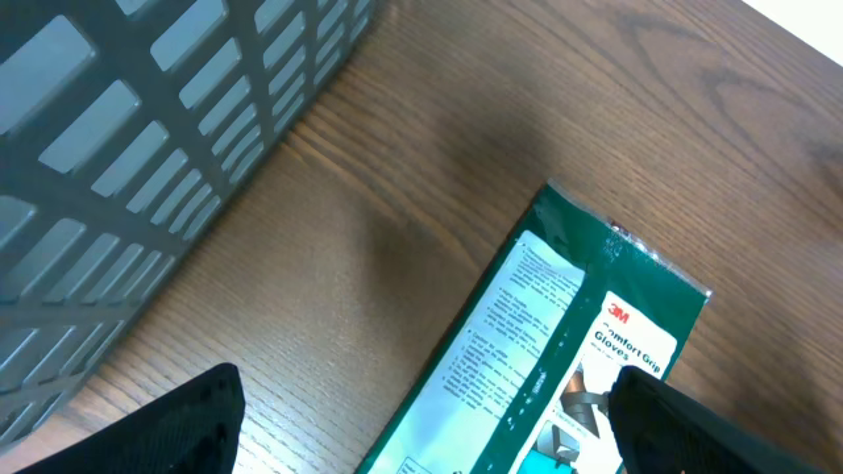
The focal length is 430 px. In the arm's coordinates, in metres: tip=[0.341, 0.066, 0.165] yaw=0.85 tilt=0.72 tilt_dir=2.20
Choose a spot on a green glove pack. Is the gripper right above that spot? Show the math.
Green glove pack: at (581, 308)
Going straight down, the gripper lands at: (367, 361)
Error right in the picture ≈ 0.136 m
Error up in the picture ≈ 0.034 m
Picture right, in the arm's axes = (cos(yaw), sin(yaw)) = (cos(0.85), sin(0.85)) = (0.660, 0.751)
Picture up, in the arm's axes = (-sin(yaw), cos(yaw)) = (-0.751, 0.660)
Move = error right * picture right + error up * picture up = 0.136 * (0.660, 0.751) + 0.034 * (-0.751, 0.660) = (0.064, 0.125) m
Target = tip + move = (0.341, 0.066) + (0.064, 0.125) = (0.405, 0.191) m
Distance to move = sqrt(0.064^2 + 0.125^2) = 0.140 m
Lined up (within 0.02 m)? 0.140 >= 0.02, so no
